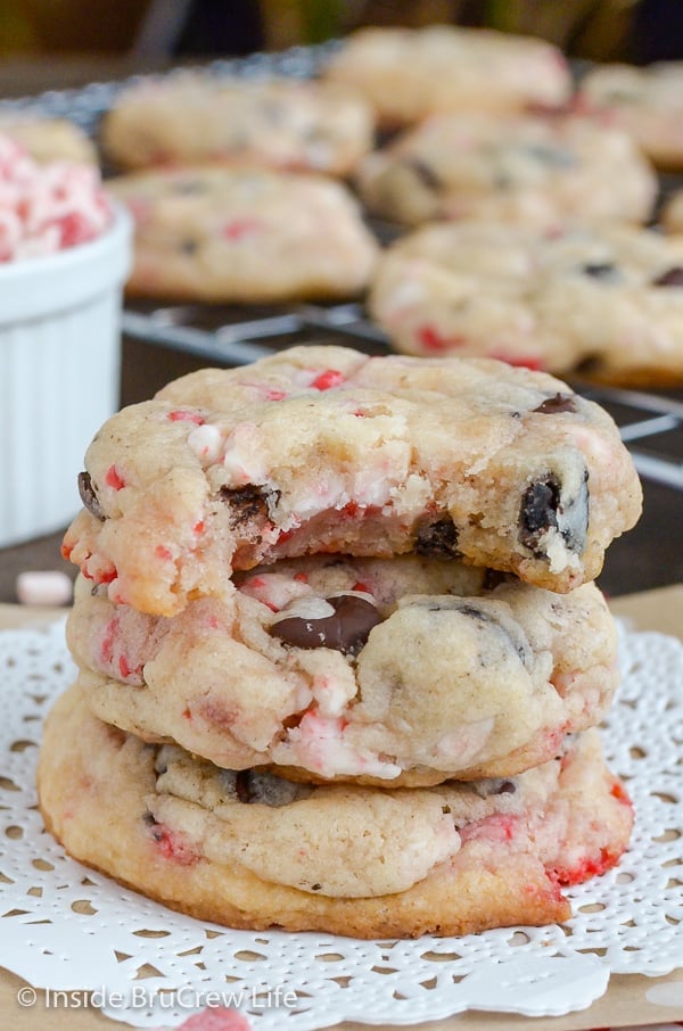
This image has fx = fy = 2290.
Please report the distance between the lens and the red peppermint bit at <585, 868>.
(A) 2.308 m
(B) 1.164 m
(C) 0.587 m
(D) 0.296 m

D

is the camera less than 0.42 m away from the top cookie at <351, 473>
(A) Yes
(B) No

A

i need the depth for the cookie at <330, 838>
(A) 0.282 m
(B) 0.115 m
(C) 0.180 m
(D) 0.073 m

A

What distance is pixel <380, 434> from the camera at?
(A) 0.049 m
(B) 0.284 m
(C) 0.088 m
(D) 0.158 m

B

